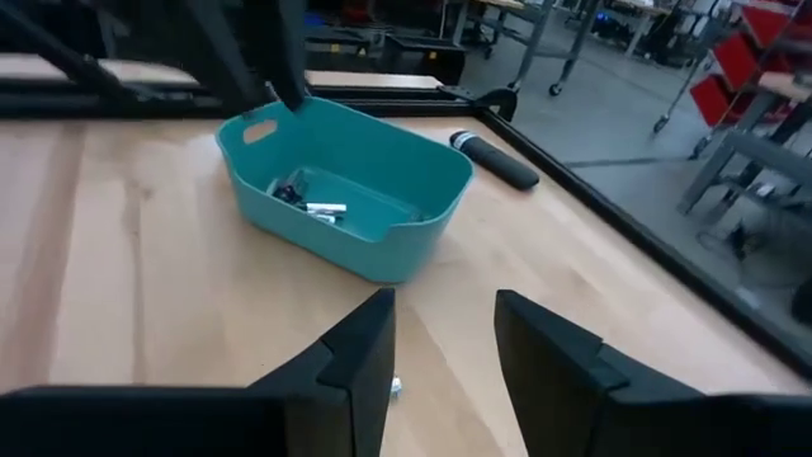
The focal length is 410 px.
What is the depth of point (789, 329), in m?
1.871
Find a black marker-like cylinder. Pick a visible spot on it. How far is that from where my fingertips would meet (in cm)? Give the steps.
Where the fingertips would meet: pixel (448, 301), depth ≈ 10.9 cm
Black marker-like cylinder: pixel (494, 160), depth ≈ 54.7 cm
Ahead = object depth − fingertip depth = 54.7 − 10.9 = 43.8 cm
Right of the fingertips ≈ 10.3 cm
Down from the fingertips ≈ -11.3 cm
Total distance = √(ahead² + right² + down²) = √(43.8² + 10.3² + (-11.3)²) = 46.4 cm
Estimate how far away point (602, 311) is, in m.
0.378
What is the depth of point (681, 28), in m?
4.718
